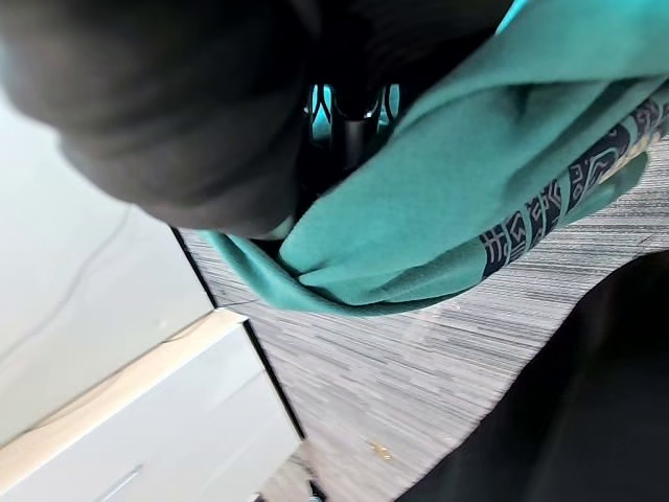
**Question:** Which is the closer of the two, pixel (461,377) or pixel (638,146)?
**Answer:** Pixel (638,146)

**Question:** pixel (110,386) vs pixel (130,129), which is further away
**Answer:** Pixel (110,386)

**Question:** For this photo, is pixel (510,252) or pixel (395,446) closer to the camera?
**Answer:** Pixel (510,252)

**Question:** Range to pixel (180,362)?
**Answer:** ~133.8 cm

